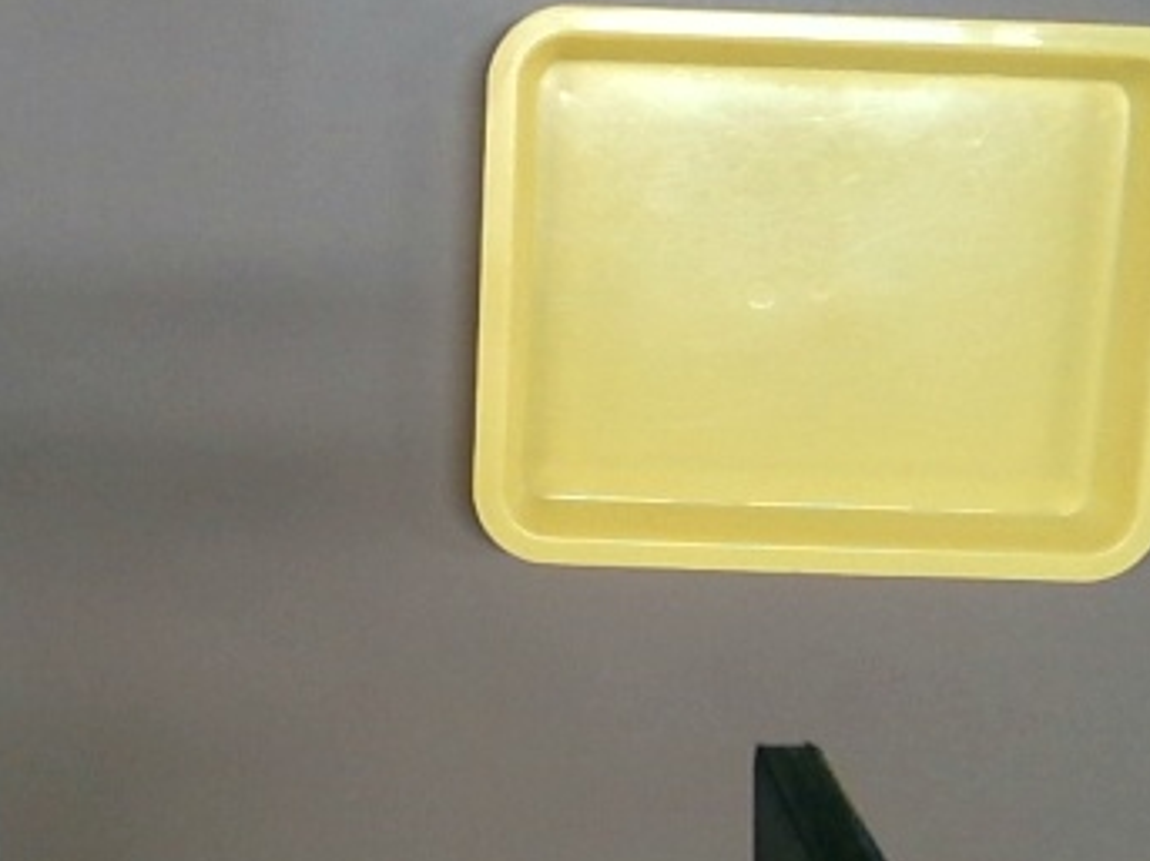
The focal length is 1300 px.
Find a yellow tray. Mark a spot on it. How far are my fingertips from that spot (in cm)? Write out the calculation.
Where the fingertips would meet: at (374, 772), depth ~ 16.4 cm
Yellow tray: at (836, 279), depth ~ 63.2 cm
Forward = object depth - fingertip depth = 63.2 - 16.4 = 46.8 cm
Right of the fingertips ~ 19.4 cm
Down from the fingertips ~ -7.0 cm
Distance = sqrt(forward**2 + right**2 + down**2) = sqrt(46.8**2 + 19.4**2 + (-7.0)**2) = 51.1 cm
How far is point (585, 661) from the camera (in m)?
0.663
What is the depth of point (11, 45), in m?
0.621
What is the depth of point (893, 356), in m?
0.638
